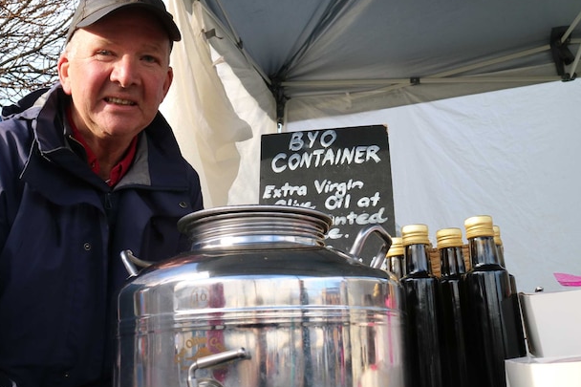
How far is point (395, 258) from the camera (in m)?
1.280
